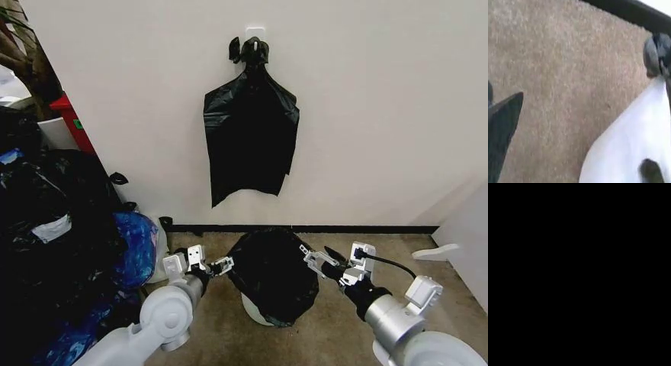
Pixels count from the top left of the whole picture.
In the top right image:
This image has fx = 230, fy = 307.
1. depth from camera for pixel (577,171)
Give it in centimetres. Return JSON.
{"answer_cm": 40.3}
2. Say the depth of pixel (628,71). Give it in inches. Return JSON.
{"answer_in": 20.3}
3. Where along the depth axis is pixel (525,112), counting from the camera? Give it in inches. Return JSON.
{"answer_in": 15.8}
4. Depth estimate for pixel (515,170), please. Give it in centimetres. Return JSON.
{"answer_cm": 36.7}
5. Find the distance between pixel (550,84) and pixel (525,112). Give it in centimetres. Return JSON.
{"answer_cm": 6.5}
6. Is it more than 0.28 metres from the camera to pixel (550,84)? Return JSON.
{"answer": true}
